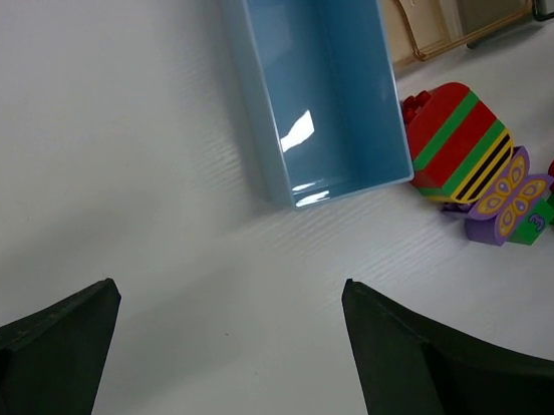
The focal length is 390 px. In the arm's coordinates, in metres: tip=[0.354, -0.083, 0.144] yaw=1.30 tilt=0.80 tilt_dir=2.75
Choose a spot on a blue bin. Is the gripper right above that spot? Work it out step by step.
Blue bin: at (313, 59)
Where the gripper would land: (213, 252)
Error right in the image ≈ 0.072 m
Error up in the image ≈ 0.135 m
Image right, in the arm's axes = (cos(yaw), sin(yaw)) = (cos(1.30), sin(1.30)) = (0.267, 0.964)
Image up, in the arm's axes = (-sin(yaw), cos(yaw)) = (-0.964, 0.267)
Move = error right · image right + error up · image up = 0.072 · (0.267, 0.964) + 0.135 · (-0.964, 0.267) = (-0.111, 0.105) m
Goal = tip + move = (0.354, -0.083) + (-0.111, 0.105) = (0.243, 0.022) m
Distance to move = √((-0.111)² + 0.105²) = 0.153 m
Lined up (within 0.02 m)? 0.153 ≥ 0.02, so no
